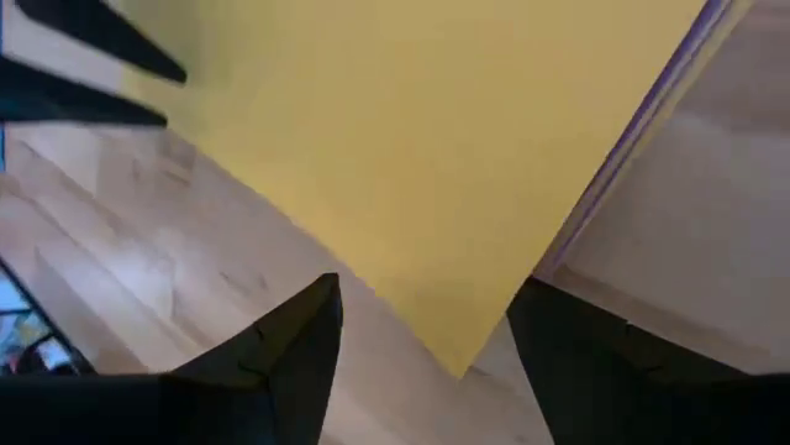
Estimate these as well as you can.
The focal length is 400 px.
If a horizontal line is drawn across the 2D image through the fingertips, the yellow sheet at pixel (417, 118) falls above it.
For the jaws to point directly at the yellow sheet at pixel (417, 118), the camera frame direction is up.
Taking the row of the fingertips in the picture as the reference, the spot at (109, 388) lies below it.
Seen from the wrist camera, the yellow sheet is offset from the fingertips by 3 millimeters to the left.
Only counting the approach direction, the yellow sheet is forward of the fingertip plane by 43 millimeters.
